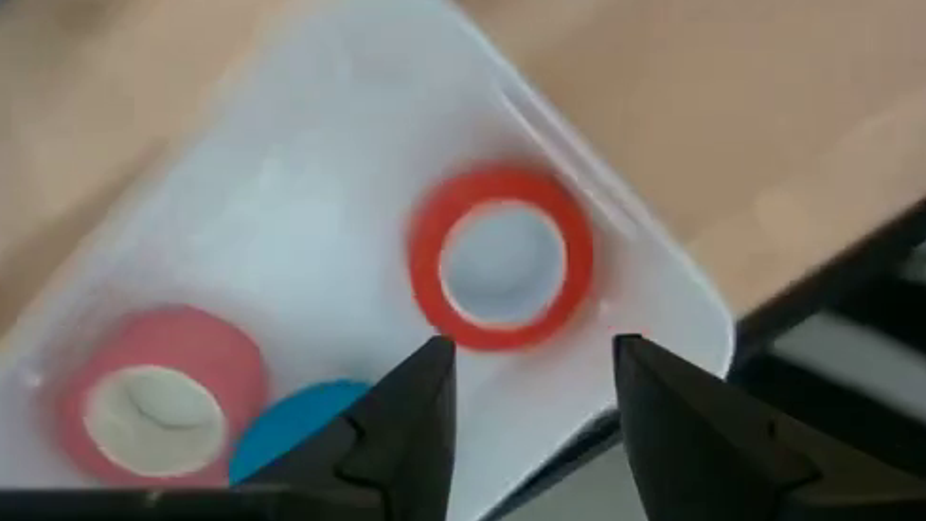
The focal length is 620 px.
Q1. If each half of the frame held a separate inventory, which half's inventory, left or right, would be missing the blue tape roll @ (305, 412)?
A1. Right.

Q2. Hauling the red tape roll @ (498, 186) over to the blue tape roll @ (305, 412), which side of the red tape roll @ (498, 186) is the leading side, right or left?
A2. Left.

